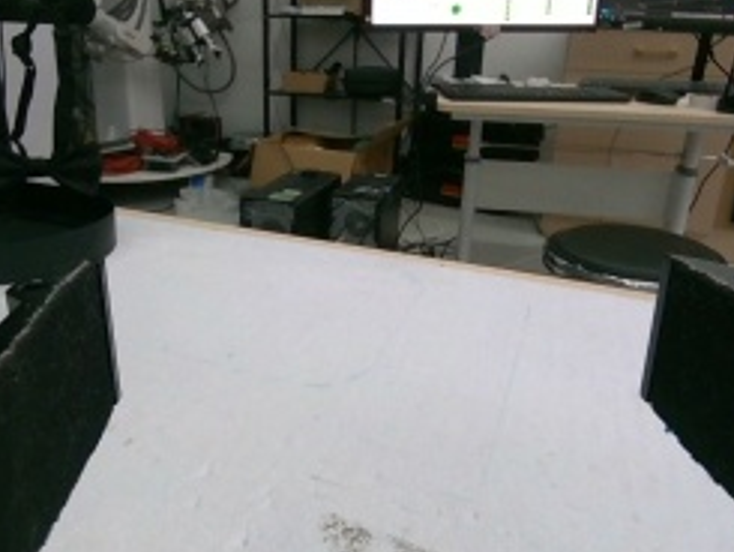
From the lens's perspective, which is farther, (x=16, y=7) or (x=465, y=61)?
(x=465, y=61)

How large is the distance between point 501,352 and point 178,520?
210 mm

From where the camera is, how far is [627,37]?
2.438m

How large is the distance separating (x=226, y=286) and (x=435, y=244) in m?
2.129

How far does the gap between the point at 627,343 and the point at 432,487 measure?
190 millimetres

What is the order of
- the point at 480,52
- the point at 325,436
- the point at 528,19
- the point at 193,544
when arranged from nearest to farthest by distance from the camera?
the point at 193,544, the point at 325,436, the point at 528,19, the point at 480,52

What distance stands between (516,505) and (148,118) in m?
3.295

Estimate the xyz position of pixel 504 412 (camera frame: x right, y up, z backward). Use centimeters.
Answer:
(6.6, -6.6, -32.5)

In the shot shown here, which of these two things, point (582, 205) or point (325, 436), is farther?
point (582, 205)

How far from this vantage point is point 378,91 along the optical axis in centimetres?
322.0

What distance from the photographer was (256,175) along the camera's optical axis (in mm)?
3017

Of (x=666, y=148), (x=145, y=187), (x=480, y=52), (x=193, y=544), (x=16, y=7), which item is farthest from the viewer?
(x=145, y=187)

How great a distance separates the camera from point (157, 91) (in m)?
3.240

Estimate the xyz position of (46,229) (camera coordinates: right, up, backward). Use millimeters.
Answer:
(-279, 40, -542)

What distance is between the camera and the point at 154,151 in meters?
3.091

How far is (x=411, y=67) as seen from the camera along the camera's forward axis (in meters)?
3.321

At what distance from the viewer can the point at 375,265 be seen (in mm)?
510

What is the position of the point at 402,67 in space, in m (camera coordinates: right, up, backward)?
(0.165, 0.992, -3.107)

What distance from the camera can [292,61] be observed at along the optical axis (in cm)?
362.3

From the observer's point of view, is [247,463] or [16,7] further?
[16,7]

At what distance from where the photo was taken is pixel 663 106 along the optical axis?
1.573m

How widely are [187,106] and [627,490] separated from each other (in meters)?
3.907

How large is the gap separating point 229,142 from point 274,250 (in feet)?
10.700
